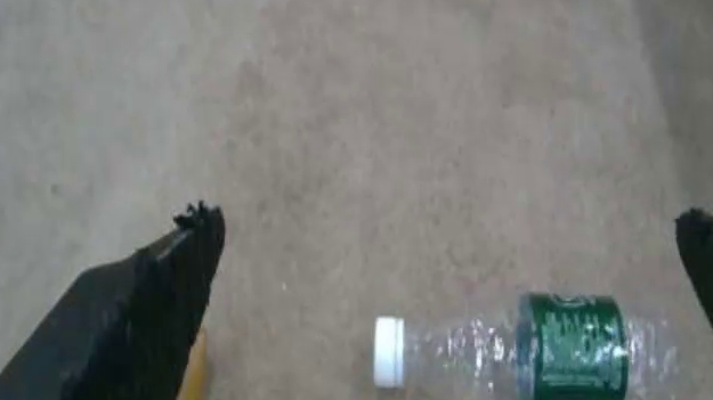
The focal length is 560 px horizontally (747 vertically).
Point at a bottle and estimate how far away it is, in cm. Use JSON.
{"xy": [556, 360], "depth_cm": 30.4}
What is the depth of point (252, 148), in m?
0.45
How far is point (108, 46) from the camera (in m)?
0.50
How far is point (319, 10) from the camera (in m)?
0.55
